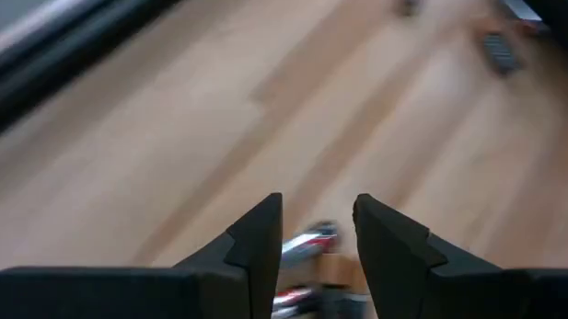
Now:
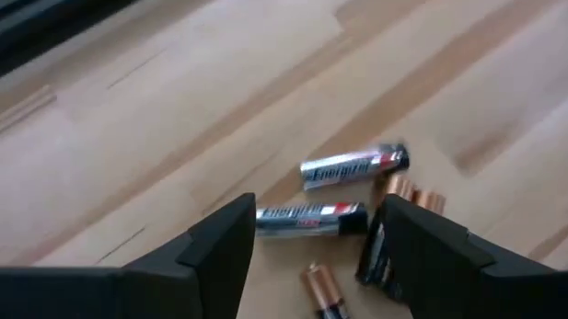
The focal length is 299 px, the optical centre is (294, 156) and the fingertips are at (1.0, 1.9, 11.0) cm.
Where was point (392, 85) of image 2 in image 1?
[314, 161]
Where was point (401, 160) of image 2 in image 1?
[332, 234]
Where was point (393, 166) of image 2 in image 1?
[326, 244]
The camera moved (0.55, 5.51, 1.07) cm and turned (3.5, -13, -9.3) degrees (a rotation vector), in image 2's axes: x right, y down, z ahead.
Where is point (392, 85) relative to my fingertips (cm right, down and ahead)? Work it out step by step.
Match in image 1: (314, 161)
Lens distortion: small
With the camera's turn undone = (314, 161) rotated by (-3.5, 13, 9.3) degrees = (382, 189)
Parallax in y = 189 - 85 = 104 px
Pixels from centre = 189 - 156 = 33 px
Depth = (focal length * move down - pixels from centre * move ahead) / parallax = (299 * 5.51 - 33 * 1.07) / 104 = (1647.49 - 35.31) / 104 = 1612.18 / 104 = 15.5 cm
Right of the camera = (x - centre x) * depth / focal length = (392 - 294) * 15.5 / 299 = 5.1 cm
Down from the camera = (y - centre y) * depth / focal length = (85 - 156) * 15.5 / 299 = -3.7 cm
Offset = (right, down, depth) - fingertips = (5.1, -3.7, 15.5) - (1.0, 1.9, 11.0) = (4.1, -5.6, 4.5) cm
Between the fingers? no
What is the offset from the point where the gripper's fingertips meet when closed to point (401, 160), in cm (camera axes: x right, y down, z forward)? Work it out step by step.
Match in image 1: (332, 234)
Lens distortion: small
With the camera's turn undone = (332, 234) rotated by (-3.5, 13, 9.3) degrees = (389, 270)
Parallax in y = 270 - 160 = 110 px
Pixels from centre = 270 - 156 = 114 px
Depth = (focal length * move down - pixels from centre * move ahead) / parallax = (299 * 5.51 - 114 * 1.07) / 110 = (1647.49 - 121.98) / 110 = 1525.51 / 110 = 13.9 cm
Right of the camera = (x - centre x) * depth / focal length = (401 - 294) * 13.9 / 299 = 5.0 cm
Down from the camera = (y - centre y) * depth / focal length = (160 - 156) * 13.9 / 299 = 0.2 cm
Offset = (right, down, depth) - fingertips = (5.0, 0.2, 13.9) - (1.0, 1.9, 11.0) = (4.0, -1.7, 2.9) cm
Between the fingers? no
